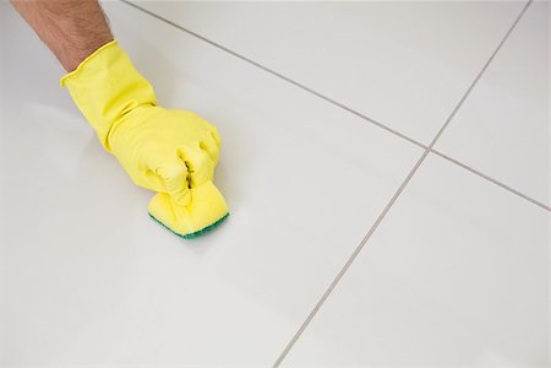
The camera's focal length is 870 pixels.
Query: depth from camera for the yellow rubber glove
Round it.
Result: It's 102 cm away.
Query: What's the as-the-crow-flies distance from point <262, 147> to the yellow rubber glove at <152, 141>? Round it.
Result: My estimate is 16 cm.
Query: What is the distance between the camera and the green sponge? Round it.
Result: Roughly 101 cm.
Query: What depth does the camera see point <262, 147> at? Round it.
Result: Point <262, 147> sits about 111 cm away.
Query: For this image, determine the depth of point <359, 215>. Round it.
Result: 106 cm.
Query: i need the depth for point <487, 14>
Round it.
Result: That's 127 cm.
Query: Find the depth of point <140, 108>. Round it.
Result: Roughly 106 cm.
